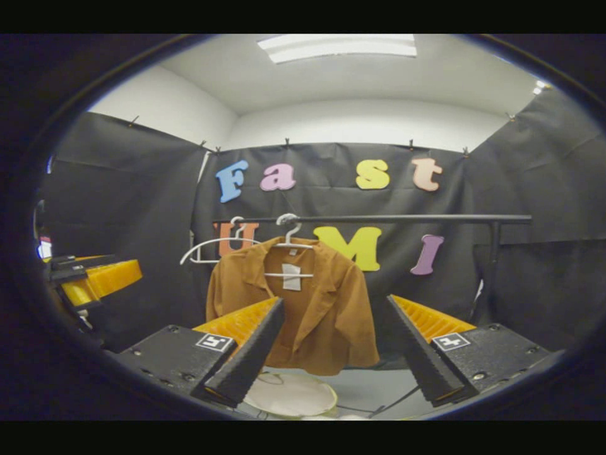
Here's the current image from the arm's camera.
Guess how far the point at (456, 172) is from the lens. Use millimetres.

Roughly 788 mm.

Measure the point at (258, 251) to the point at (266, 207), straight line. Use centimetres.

roughly 73.2 cm

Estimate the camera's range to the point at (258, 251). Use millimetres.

442 mm from the camera.

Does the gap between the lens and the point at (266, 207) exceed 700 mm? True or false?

True

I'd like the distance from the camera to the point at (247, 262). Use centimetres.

Its depth is about 45.0 cm.

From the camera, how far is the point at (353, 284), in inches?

Approximately 17.0 in.

